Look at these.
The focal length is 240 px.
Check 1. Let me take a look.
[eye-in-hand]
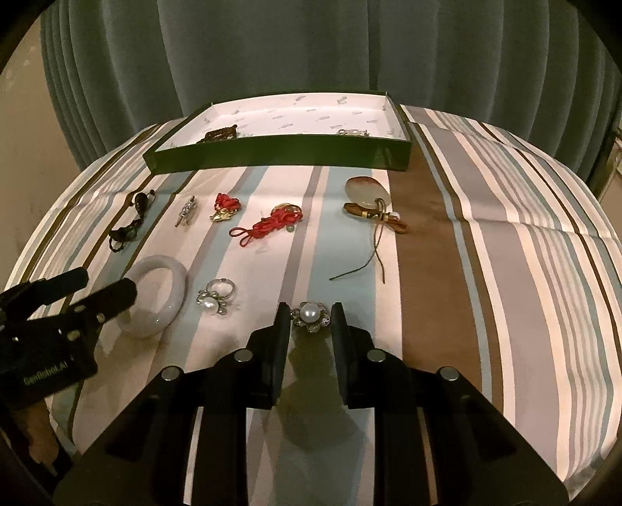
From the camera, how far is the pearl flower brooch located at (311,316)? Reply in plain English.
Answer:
12 centimetres or so.
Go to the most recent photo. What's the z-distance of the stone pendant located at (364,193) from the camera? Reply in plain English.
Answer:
About 19 centimetres from the camera.
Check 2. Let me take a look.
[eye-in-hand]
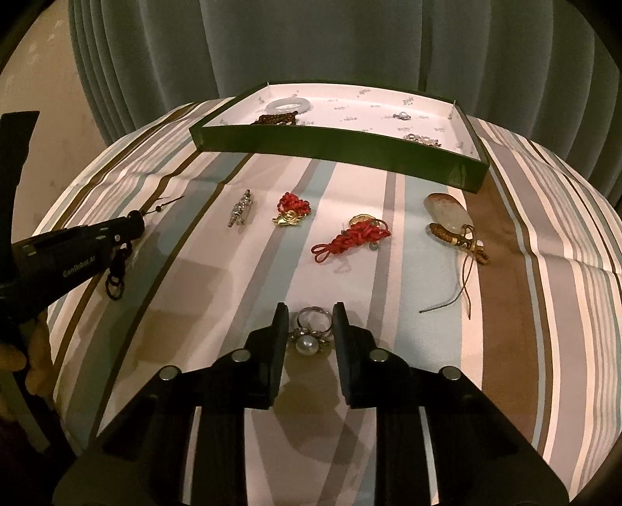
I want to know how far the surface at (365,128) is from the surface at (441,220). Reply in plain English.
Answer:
Best guess: 17 centimetres.
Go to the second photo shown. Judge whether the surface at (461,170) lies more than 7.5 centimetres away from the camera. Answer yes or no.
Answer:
yes
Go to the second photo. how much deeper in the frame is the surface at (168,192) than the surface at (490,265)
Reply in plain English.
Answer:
By about 8 centimetres.
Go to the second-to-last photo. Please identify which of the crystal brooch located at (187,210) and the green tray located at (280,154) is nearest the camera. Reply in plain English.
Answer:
The crystal brooch.
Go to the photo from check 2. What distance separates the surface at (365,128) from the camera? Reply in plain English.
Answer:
Roughly 26 centimetres.
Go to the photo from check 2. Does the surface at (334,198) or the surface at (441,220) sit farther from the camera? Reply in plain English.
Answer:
The surface at (334,198).
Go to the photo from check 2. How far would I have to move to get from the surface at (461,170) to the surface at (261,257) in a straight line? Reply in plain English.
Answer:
About 18 centimetres apart.
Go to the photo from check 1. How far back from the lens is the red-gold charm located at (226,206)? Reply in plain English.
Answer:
19 centimetres, roughly.
